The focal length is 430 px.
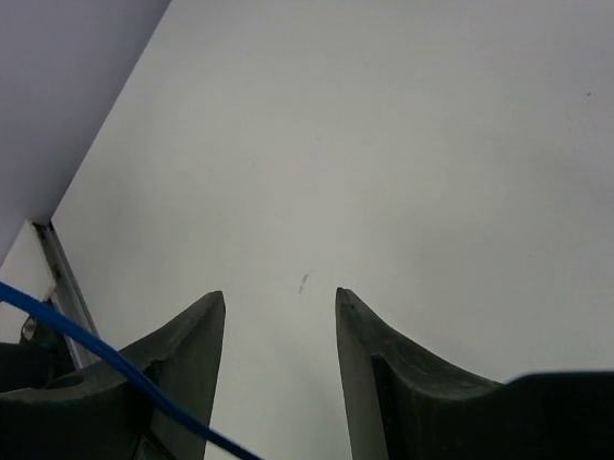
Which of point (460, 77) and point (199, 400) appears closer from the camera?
point (199, 400)

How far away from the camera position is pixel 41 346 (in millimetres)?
441

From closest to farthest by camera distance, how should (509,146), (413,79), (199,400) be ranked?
(199,400), (509,146), (413,79)

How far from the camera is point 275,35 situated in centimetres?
38.5

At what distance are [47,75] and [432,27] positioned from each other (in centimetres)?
51.6

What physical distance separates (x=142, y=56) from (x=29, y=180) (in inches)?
9.82

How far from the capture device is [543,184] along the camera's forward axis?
0.686 ft

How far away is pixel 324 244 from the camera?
280 mm

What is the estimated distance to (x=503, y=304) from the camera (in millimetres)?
203

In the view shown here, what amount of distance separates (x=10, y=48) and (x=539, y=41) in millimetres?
590

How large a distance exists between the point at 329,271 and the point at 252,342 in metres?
0.08

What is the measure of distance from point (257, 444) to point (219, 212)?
181 mm

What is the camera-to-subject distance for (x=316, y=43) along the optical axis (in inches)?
13.64

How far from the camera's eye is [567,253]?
194 mm

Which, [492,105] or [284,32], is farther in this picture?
[284,32]

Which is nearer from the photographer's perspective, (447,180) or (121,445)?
(121,445)

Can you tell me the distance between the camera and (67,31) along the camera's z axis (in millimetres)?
555

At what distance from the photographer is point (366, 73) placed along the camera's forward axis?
0.30 meters

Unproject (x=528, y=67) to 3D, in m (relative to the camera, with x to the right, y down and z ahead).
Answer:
(0.117, -0.086, 0.232)

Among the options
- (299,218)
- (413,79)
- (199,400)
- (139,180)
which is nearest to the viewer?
(199,400)

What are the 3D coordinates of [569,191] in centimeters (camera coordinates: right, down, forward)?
(12.1, -1.8, 20.1)

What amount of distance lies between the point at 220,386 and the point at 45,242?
1.391 feet

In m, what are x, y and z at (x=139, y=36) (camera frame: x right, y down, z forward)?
(-0.235, -0.271, 0.601)
